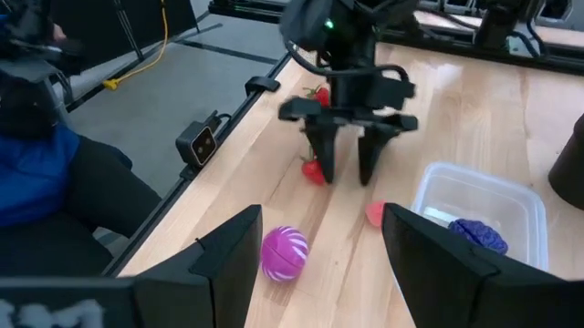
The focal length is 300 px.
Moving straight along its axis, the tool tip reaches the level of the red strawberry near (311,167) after 259 mm.
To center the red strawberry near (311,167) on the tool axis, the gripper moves 13 mm to the right and 80 mm down.
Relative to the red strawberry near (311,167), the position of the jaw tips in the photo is lower.
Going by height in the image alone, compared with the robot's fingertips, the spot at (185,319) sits lower.
